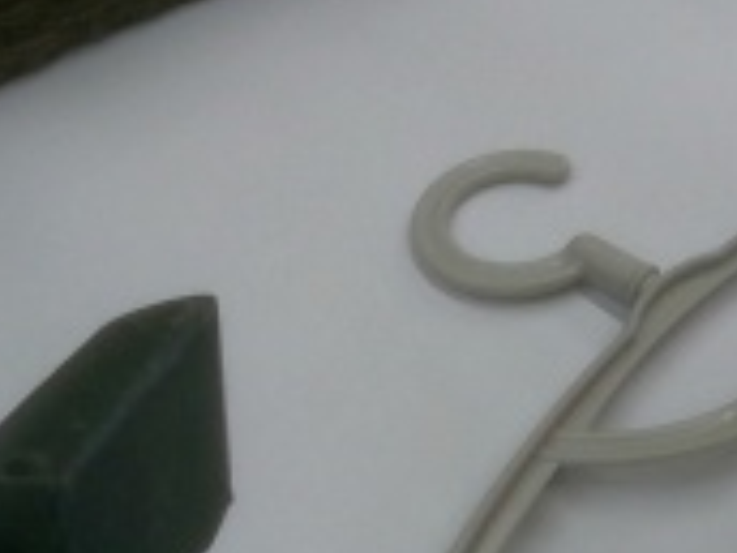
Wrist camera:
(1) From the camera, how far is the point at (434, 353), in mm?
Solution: about 254 mm
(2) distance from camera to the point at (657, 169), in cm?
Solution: about 29.3 cm
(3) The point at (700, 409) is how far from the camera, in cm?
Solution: about 22.8 cm
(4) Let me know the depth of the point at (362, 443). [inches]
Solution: about 9.4 in
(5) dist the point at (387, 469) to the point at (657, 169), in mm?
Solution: about 136 mm
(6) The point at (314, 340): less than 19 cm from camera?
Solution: no
